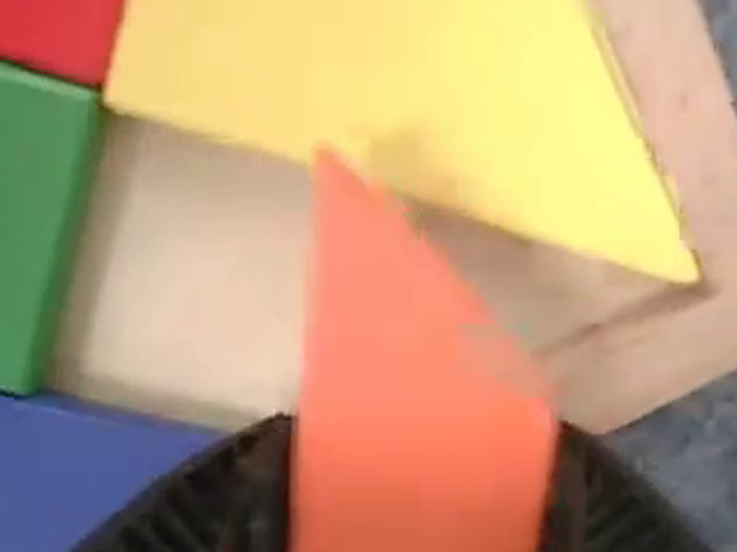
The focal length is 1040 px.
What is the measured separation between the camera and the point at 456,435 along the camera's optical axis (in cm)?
10.4

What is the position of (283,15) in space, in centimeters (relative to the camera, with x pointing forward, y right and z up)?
(10.5, -0.8, 2.6)

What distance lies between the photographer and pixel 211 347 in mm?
123

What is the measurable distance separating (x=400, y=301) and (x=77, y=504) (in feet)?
0.157

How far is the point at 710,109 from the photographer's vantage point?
110 mm

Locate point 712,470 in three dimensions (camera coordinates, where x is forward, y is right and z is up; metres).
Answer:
(0.132, 0.044, -0.025)

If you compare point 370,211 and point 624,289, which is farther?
point 624,289

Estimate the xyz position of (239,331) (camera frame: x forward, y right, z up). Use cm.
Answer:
(12.3, -1.5, -0.7)

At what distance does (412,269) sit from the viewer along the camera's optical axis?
3.96 inches

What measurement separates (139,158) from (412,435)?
43 mm

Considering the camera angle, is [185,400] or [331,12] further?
[185,400]

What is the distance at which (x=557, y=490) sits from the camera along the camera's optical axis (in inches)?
4.30

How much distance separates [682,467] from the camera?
5.19 inches

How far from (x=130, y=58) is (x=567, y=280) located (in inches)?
2.12

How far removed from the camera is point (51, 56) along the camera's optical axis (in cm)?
10.5

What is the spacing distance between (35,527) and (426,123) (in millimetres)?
65

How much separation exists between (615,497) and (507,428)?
0.015 metres

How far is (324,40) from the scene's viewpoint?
0.105m

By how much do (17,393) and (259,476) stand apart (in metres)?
0.029

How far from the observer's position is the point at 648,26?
0.107 meters

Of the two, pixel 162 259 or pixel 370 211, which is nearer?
pixel 370 211
